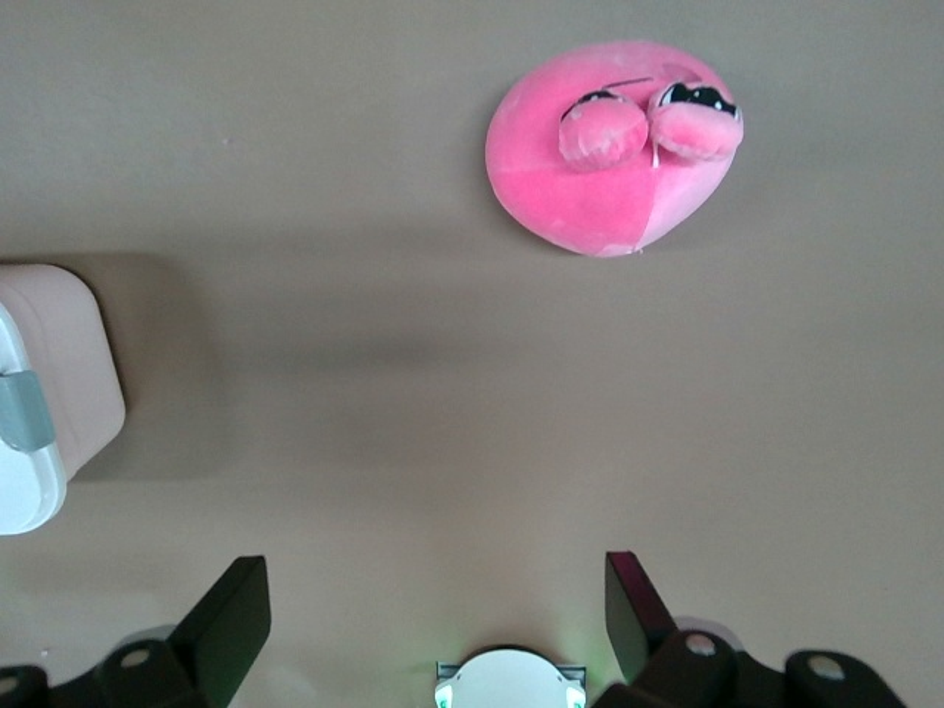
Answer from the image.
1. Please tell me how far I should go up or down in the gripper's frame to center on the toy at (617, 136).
It's 16.2 cm up in the gripper's frame.
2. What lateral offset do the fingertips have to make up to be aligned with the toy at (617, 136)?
Estimate: 9.0 cm right.
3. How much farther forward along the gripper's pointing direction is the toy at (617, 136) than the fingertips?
16.7 cm more.
